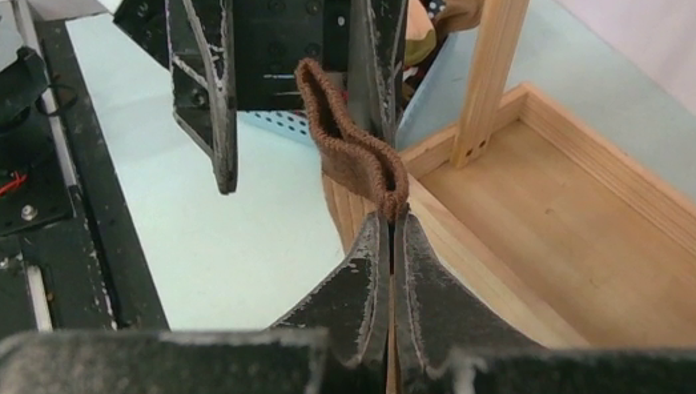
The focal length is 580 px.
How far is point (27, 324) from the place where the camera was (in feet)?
1.732

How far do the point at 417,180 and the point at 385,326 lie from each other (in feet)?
1.657

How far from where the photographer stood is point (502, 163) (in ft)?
2.171

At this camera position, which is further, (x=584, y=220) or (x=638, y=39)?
(x=638, y=39)

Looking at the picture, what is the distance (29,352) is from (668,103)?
0.869m

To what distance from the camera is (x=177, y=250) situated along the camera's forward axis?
585 mm

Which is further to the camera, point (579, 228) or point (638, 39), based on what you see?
point (638, 39)

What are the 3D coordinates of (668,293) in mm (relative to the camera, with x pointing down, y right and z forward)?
(99, 327, 562)

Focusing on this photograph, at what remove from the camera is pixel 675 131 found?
72.0 cm

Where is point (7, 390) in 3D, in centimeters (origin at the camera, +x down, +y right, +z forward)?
(1.1, -1.9, 3.4)

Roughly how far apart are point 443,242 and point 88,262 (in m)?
0.339

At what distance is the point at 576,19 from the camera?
871 mm

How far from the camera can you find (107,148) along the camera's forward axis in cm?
66.5

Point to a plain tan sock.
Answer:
(346, 121)

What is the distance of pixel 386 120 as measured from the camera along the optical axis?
188 millimetres

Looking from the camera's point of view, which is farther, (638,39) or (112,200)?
(638,39)

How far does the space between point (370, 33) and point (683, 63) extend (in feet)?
2.329

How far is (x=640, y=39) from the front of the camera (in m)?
0.779
